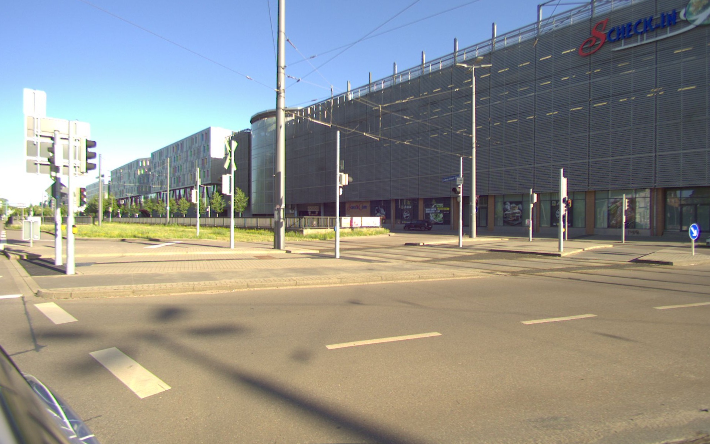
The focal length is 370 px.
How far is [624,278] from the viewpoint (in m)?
8.37

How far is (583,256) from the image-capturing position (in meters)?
13.1

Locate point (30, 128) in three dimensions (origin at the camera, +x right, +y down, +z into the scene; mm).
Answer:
(-12227, -3411, 14134)

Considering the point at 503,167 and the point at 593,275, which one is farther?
the point at 503,167

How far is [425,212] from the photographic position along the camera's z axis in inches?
2114

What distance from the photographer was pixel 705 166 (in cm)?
3169

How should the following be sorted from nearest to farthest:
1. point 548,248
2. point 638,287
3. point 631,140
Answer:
point 638,287
point 548,248
point 631,140

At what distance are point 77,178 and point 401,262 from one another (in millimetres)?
8058

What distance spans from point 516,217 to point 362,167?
26462 mm

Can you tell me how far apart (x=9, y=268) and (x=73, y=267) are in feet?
4.81

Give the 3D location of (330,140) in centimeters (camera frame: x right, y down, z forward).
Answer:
(-362, -1443, 6821)

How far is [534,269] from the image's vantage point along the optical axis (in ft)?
30.9

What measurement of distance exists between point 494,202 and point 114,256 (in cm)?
4382

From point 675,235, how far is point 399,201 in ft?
105

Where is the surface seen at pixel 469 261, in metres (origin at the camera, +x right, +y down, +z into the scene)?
(3.48, 1.16, 10.73)

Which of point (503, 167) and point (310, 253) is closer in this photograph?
point (310, 253)

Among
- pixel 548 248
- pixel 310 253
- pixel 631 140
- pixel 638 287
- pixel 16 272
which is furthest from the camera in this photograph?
pixel 631 140

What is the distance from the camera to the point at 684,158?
3249 cm

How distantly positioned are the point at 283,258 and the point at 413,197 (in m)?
46.7

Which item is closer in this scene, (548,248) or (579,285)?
(579,285)

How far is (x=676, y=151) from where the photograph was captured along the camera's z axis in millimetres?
32908

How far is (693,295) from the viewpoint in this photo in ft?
21.7

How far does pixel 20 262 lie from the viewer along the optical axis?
25.5 ft
